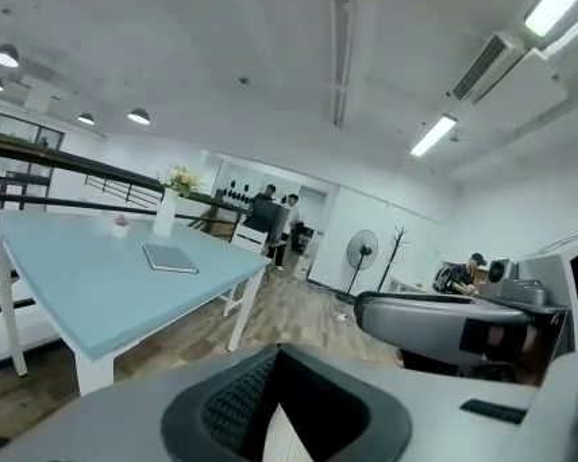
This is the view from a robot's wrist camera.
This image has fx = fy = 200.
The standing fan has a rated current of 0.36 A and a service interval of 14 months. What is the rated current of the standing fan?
0.36 A
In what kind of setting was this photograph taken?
It was taken in an indoor room resembling an office or workshop, with white walls and a wood-patterned floor.
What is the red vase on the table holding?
The vase is white rather than red, and it holds flowers.
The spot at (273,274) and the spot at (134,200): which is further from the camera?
the spot at (134,200)
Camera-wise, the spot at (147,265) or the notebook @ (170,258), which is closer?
the spot at (147,265)
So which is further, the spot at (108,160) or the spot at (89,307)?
the spot at (108,160)
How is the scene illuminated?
The scene is lit by bright ceiling fixtures, including rectangular panels and hanging lamps.
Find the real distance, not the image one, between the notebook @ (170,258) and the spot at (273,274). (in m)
3.33 m
